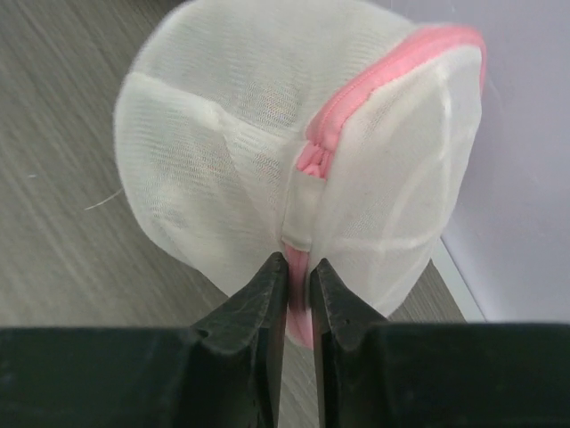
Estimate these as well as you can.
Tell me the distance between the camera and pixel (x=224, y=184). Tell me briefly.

The scene depth at pixel (x=224, y=184) is 0.163 meters.

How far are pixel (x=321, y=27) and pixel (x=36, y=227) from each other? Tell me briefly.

The distance separating pixel (x=321, y=27) and pixel (x=36, y=227) is roughly 0.175 meters.

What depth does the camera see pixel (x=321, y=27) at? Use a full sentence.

Seen from the camera, pixel (x=321, y=27) lies at a depth of 0.159 meters.

